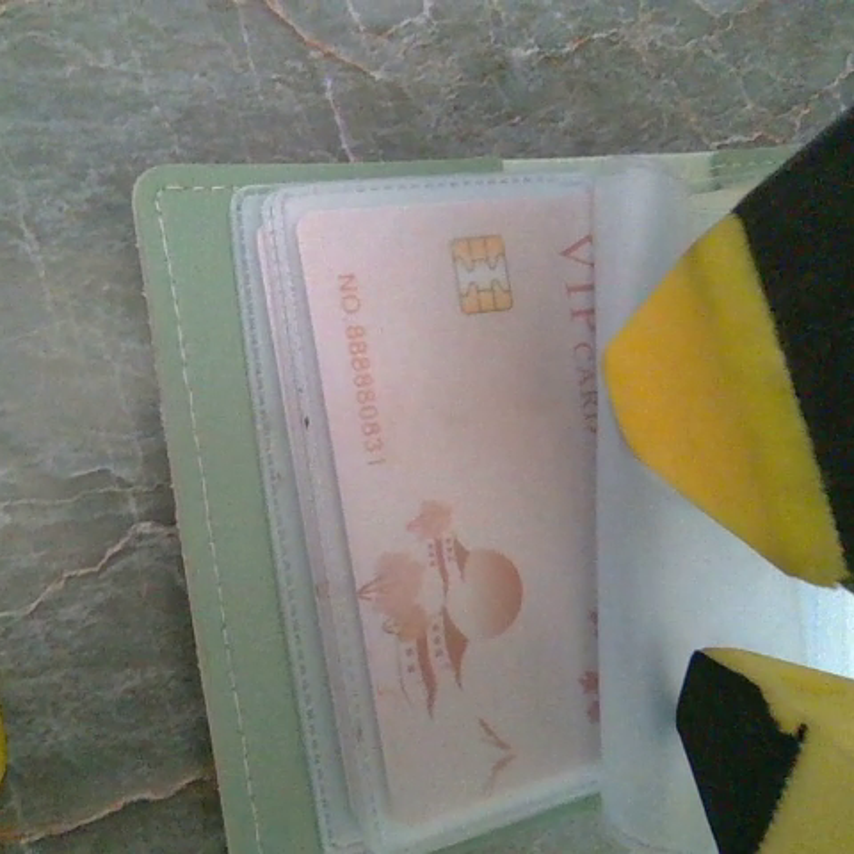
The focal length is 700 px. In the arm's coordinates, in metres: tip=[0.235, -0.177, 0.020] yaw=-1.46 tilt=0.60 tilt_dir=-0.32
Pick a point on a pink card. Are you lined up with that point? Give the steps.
Pink card: pixel (479, 534)
Going straight down, the gripper lands at: (323, 676)
Gap right in the image: about 0.022 m
Gap up in the image: about 0.020 m
Image right, in the arm's axes = (cos(yaw), sin(yaw)) = (cos(-1.46), sin(-1.46)) = (0.111, -0.994)
Image up, in the arm's axes = (-sin(yaw), cos(yaw)) = (0.994, 0.111)
Move = gap right * image right + gap up * image up = 0.022 * (0.111, -0.994) + 0.020 * (0.994, 0.111) = (0.022, -0.020) m
Target = tip + move = (0.235, -0.177) + (0.022, -0.020) = (0.257, -0.197) m
Distance to move = sqrt(0.022^2 + (-0.020)^2) = 0.030 m
Lined up (within 0.02 m)? 0.030 >= 0.02, so no
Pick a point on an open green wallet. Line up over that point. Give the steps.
Open green wallet: pixel (191, 534)
Going straight down, the gripper lands at: (323, 676)
Gap right in the image: about -0.019 m
Gap up in the image: about 0.020 m
Image right, in the arm's axes = (cos(yaw), sin(yaw)) = (cos(-1.46), sin(-1.46)) = (0.111, -0.994)
Image up, in the arm's axes = (-sin(yaw), cos(yaw)) = (0.994, 0.111)
Move = gap right * image right + gap up * image up = -0.019 * (0.111, -0.994) + 0.020 * (0.994, 0.111) = (0.018, 0.021) m
Target = tip + move = (0.235, -0.177) + (0.018, 0.021) = (0.253, -0.156) m
Distance to move = sqrt(0.018^2 + 0.021^2) = 0.028 m
Already lined up (within 0.02 m)? 0.028 >= 0.02, so no
